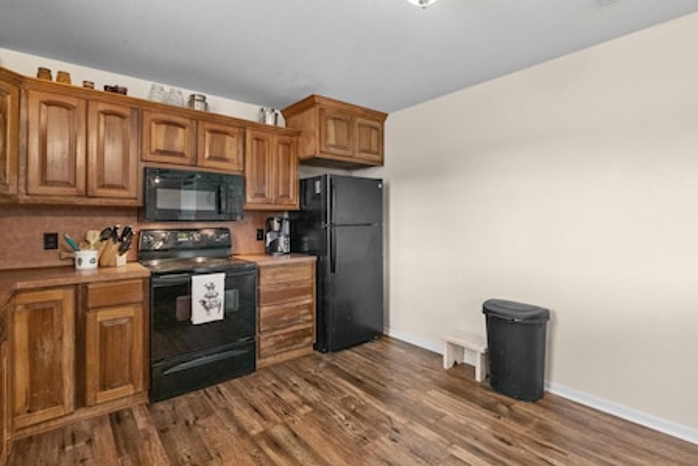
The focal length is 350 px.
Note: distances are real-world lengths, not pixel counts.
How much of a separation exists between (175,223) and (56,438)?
1.60 m

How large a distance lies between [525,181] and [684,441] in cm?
182

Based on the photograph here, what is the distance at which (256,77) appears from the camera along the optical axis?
2846 mm

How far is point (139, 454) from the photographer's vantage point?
6.53 feet

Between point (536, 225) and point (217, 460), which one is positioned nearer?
point (217, 460)

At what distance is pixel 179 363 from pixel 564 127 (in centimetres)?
323

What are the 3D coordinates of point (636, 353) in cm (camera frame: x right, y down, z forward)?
(182, 75, 228)

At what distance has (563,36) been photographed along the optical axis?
7.29ft

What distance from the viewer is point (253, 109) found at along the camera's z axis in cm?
356

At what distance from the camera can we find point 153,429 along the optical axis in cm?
221

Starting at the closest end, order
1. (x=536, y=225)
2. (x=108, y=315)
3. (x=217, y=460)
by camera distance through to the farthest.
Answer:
1. (x=217, y=460)
2. (x=108, y=315)
3. (x=536, y=225)

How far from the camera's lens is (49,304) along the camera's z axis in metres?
2.10

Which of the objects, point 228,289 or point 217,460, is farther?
point 228,289

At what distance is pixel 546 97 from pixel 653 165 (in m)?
0.85

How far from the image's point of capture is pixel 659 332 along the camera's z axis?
7.18 ft

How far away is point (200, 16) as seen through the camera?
2.00 metres

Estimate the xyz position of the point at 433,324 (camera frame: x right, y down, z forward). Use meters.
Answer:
(0.82, 0.87, 3.47)

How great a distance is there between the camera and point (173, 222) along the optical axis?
9.97 ft

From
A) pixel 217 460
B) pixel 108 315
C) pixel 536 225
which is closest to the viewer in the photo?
pixel 217 460

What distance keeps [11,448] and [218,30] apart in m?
2.62

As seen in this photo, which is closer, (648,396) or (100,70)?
(648,396)

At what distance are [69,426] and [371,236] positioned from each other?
263 cm

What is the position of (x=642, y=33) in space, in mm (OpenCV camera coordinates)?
(1843, -1259, 2142)
